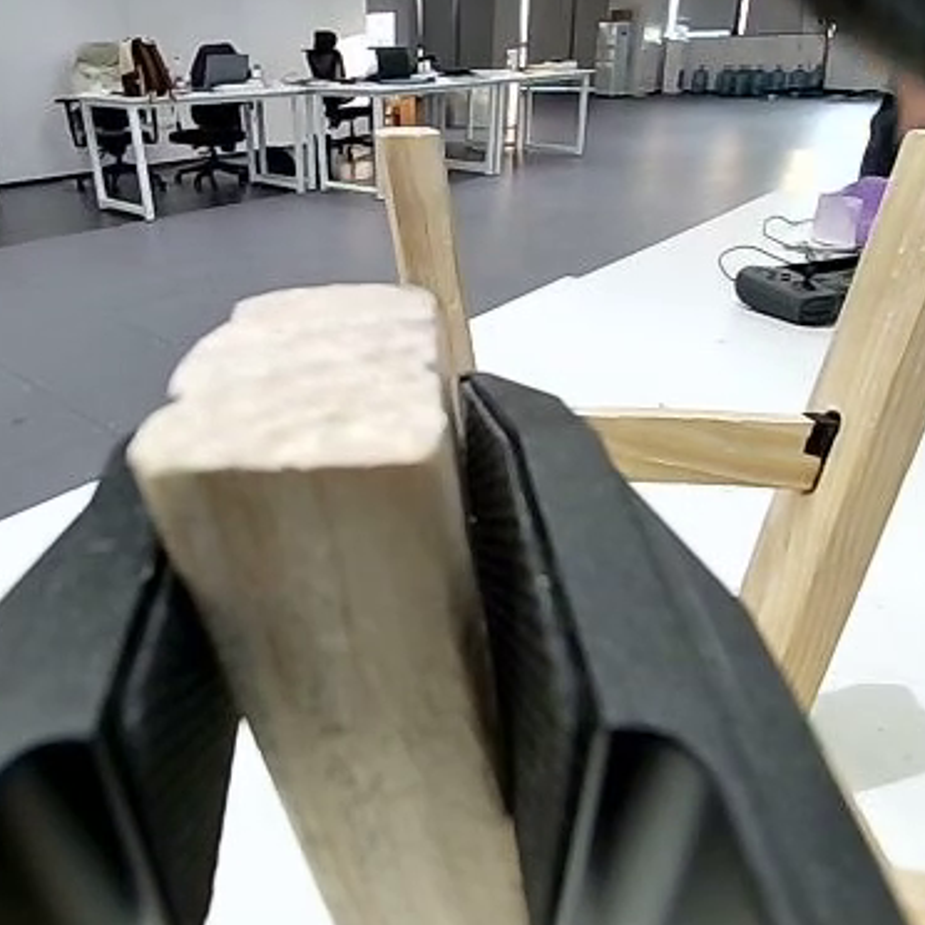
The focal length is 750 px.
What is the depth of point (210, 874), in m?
0.071
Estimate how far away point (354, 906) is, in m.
0.084
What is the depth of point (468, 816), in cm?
7.6
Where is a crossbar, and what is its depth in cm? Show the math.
Location: (697, 446)
Edges: (698, 482), (700, 410)
Span in the image = sqrt((700 - 698)^2 + (482 - 410)^2) = 72 px
True span: about 2.1 cm
Distance from the camera = focal length * true span / span in the image = 750 * 2.1 / 72 = 21.9 cm
